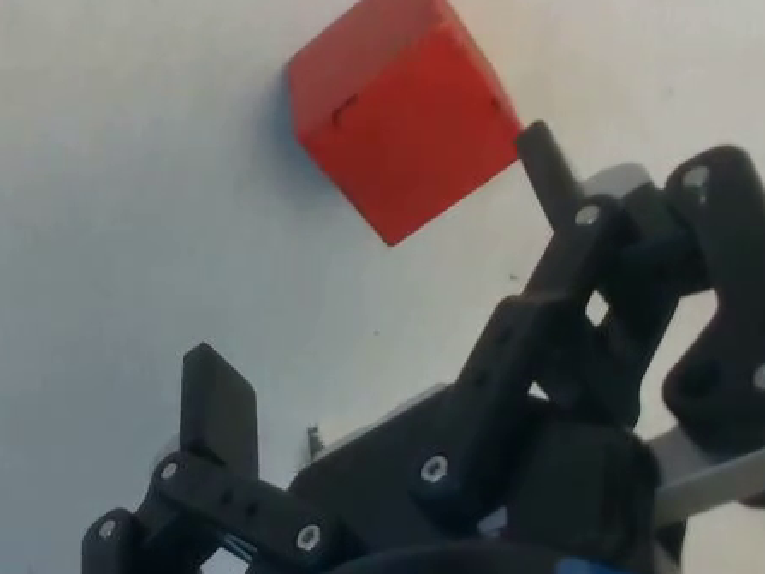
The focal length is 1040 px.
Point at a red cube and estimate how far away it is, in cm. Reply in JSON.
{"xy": [404, 110], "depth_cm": 28.7}
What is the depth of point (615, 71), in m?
0.334
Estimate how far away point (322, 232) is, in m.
0.370
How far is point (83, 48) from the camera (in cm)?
32.4
